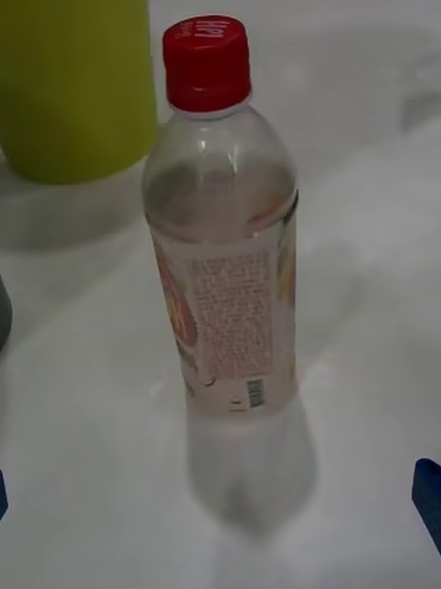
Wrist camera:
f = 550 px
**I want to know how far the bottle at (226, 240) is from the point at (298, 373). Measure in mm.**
147 millimeters.

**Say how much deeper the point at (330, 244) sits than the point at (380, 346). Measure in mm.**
72 millimeters.

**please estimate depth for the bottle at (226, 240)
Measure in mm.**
221 millimeters.

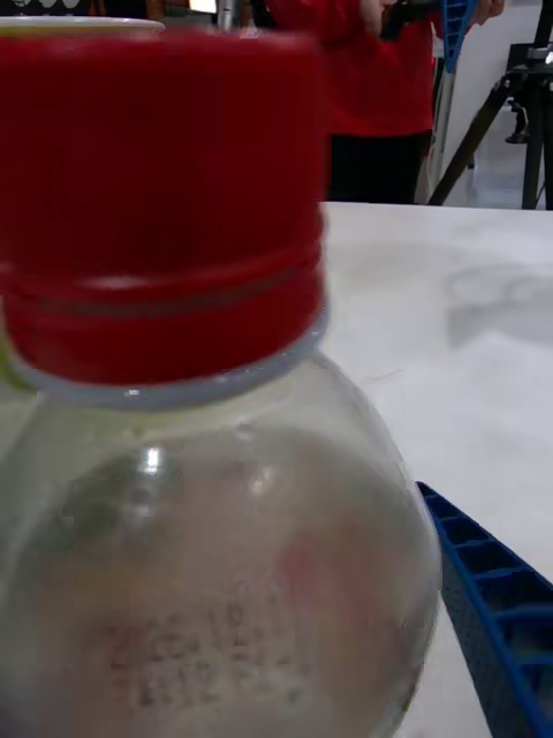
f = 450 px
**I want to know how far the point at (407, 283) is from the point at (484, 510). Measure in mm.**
294 millimeters.

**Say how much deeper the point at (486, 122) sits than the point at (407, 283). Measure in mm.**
615 millimeters.

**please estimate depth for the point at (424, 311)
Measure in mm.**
427 millimeters.

